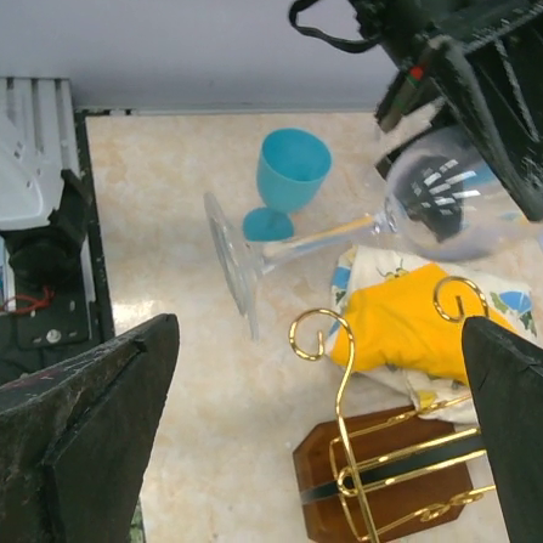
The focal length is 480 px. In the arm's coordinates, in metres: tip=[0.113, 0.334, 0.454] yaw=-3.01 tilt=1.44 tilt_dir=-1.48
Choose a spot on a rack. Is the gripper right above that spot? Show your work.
Rack: pixel (363, 476)
Spot straight below the gripper: (188, 484)
Offset right in the picture: about 0.100 m
Offset up in the picture: about -0.016 m
Picture right, in the arm's axes = (cos(yaw), sin(yaw)) = (cos(-3.01), sin(-3.01)) = (-0.991, -0.131)
Picture up, in the arm's axes = (-sin(yaw), cos(yaw)) = (0.131, -0.991)
Move = offset right * picture right + offset up * picture up = 0.100 * (-0.991, -0.131) + (-0.016) * (0.131, -0.991) = (-0.101, 0.003) m
Target = tip + move = (0.113, 0.334) + (-0.101, 0.003) = (0.012, 0.337) m
Distance to move = sqrt((-0.101)^2 + 0.003^2) = 0.101 m
Lined up (within 0.02 m)? 0.101 >= 0.02, so no
